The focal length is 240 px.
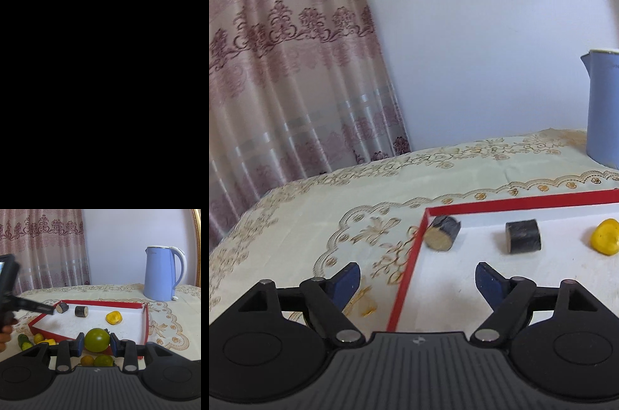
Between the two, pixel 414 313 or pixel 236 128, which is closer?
pixel 414 313

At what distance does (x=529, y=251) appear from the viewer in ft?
0.74

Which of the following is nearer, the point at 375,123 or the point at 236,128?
the point at 236,128

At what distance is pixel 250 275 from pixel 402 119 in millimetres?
1141

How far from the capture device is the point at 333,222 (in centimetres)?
39.8

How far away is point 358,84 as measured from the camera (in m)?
1.05

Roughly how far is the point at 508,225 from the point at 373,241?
0.598ft

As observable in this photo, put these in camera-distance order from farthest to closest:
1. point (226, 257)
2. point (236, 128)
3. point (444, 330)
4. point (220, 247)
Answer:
point (236, 128) → point (220, 247) → point (226, 257) → point (444, 330)

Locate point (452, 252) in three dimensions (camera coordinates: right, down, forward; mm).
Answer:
(45, 54, 268)

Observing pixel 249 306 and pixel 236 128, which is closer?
pixel 249 306

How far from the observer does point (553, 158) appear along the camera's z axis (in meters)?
0.40

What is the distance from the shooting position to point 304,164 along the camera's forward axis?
35.99 inches

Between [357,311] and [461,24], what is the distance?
1.13 metres

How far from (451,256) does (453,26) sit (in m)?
1.06

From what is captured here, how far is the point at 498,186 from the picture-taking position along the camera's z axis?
14.51 inches

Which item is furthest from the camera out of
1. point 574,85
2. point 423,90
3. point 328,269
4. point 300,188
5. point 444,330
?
point 423,90

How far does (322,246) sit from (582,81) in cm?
113.0

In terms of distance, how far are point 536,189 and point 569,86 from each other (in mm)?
834

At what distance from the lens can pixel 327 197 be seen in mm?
496

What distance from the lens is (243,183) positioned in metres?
0.71

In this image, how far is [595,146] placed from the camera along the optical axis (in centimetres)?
35.2

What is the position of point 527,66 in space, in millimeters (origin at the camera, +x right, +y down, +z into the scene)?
(493, -611, 821)

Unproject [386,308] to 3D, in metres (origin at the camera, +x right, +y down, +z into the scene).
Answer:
(-0.028, 0.105, 0.223)
